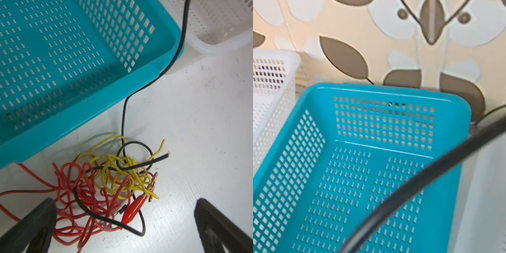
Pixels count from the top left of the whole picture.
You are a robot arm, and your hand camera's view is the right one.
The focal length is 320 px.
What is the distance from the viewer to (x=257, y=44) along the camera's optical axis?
701 mm

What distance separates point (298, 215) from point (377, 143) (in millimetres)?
178

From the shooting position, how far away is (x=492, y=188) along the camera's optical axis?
427mm

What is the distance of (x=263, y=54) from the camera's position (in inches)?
24.59

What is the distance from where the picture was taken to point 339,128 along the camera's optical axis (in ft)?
1.874

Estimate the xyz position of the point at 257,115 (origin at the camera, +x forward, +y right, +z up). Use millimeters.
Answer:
(652, -267, 22)

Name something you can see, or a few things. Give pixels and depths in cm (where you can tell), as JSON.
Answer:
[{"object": "teal basket", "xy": [385, 92], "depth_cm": 50.8}, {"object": "black cable", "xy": [403, 196]}]

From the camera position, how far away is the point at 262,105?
67.1 centimetres

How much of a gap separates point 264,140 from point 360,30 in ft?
0.796

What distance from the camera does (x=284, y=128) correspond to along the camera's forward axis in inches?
18.82

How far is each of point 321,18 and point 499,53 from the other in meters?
0.293

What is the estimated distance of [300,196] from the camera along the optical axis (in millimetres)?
506

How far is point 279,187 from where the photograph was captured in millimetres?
460

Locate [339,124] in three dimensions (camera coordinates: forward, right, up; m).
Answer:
(0.566, -0.076, 0.003)
